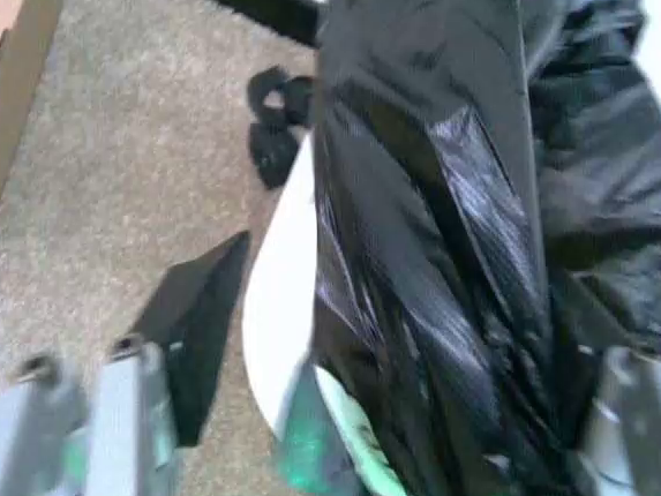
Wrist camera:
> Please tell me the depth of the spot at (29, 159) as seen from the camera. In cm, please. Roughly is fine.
Approximately 33 cm.
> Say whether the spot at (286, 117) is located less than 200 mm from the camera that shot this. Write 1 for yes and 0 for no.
0
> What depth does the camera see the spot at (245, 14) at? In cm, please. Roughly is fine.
Depth: 46 cm.
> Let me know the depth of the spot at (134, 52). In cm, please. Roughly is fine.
Close to 39 cm.
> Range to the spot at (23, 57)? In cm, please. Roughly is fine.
Depth: 31 cm.
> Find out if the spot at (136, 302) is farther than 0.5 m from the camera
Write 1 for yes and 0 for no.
0
